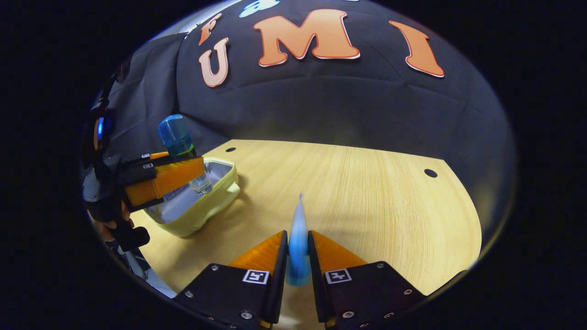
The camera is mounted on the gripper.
[request] For the spot at pixel column 323, row 190 and the spot at pixel column 197, row 129, whose distance to the camera is larger?
[reply] the spot at pixel column 197, row 129
[request] Find the distance between the spot at pixel column 358, row 88 and the camera. [millimeters] No need to be exact. Don't use digits.
[reply] three hundred seventy-four millimetres
[request] Where along the depth axis is the spot at pixel column 391, row 172, counting from the camera (millimeters)? No need to be exact. Don't use digits.
[reply] three hundred eighty-nine millimetres
[request] Let me check the distance from the spot at pixel column 358, row 88 to the spot at pixel column 323, row 190. [millimeters] No need to be exact. Don't use digits.
[reply] three hundred seventy-nine millimetres
[request] How much is the distance from the spot at pixel column 391, row 172 to the spot at pixel column 230, row 78 (millimeters)? No need to be exact. Don't use digits.
[reply] seven hundred seventy-five millimetres
[request] Is the separation between the spot at pixel column 220, row 183 and the camera under 650 millimetres? Answer yes or no.
[reply] yes
